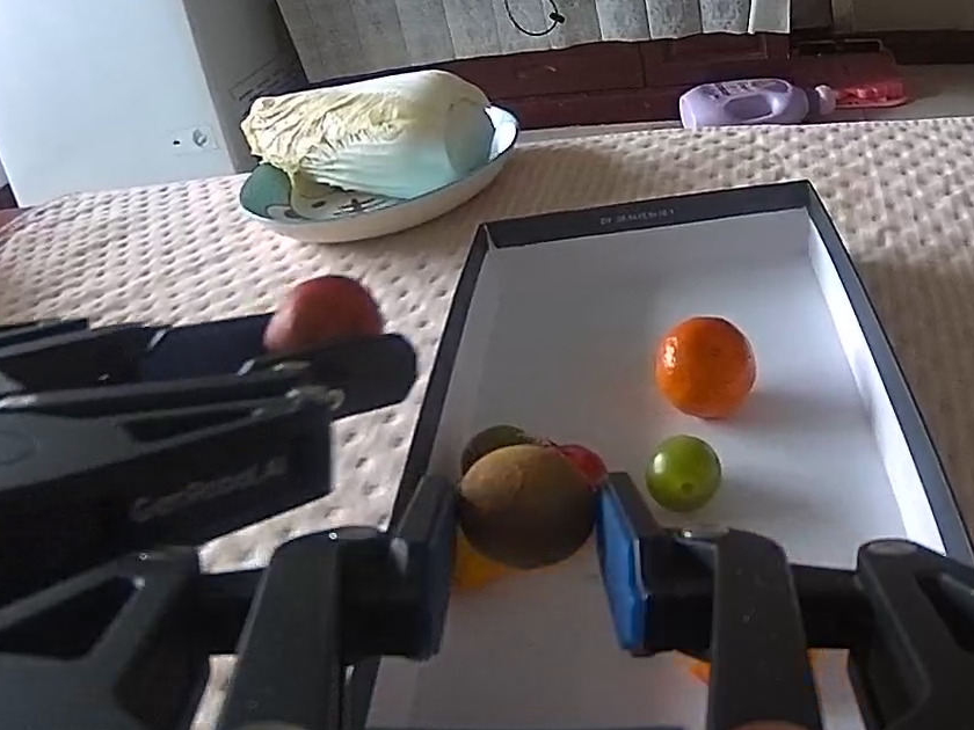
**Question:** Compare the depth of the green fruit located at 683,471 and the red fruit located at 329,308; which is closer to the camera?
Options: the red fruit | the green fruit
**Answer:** the red fruit

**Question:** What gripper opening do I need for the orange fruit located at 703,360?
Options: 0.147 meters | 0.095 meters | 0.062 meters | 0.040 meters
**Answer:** 0.040 meters

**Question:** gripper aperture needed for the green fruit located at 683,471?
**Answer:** 0.026 meters

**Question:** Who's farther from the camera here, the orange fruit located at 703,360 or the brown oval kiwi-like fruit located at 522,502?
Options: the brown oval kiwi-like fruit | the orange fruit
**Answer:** the orange fruit

